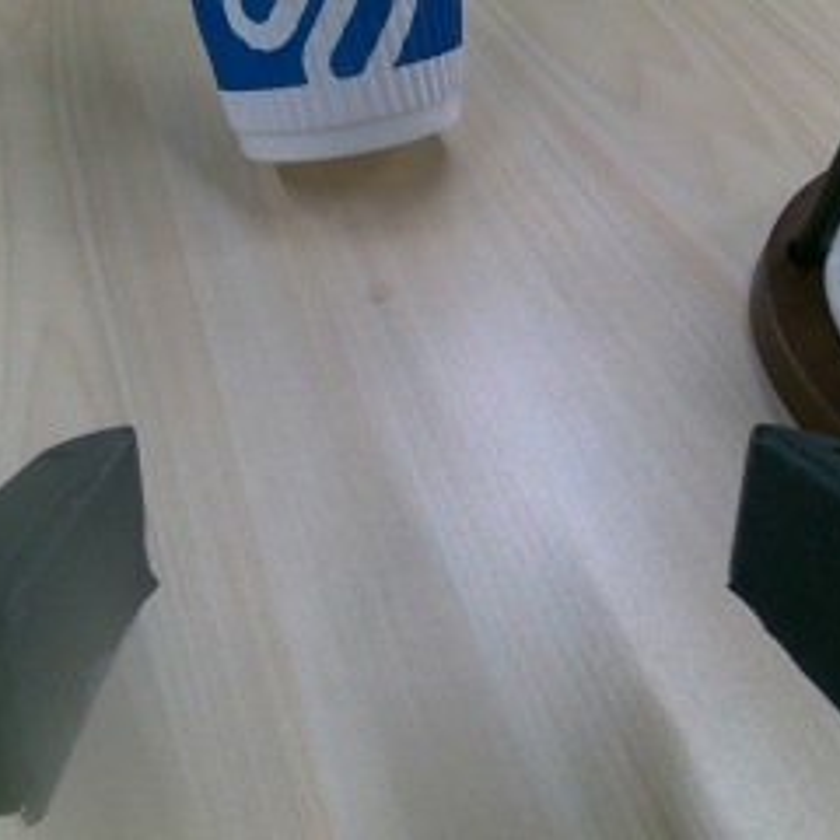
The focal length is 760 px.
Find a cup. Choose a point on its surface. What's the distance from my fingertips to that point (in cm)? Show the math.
Where the fingertips would meet: pixel (430, 462), depth ≈ 11.2 cm
Cup: pixel (337, 71), depth ≈ 16.6 cm
Forward = object depth − fingertip depth = 16.6 − 11.2 = 5.4 cm
Right of the fingertips ≈ -1.6 cm
Down from the fingertips ≈ -8.2 cm
Total distance = √(forward² + right² + down²) = √(5.4² + (-1.6)² + (-8.2)²) = 9.9 cm
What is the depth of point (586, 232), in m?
0.185
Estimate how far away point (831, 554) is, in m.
0.079
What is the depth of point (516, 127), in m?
0.210
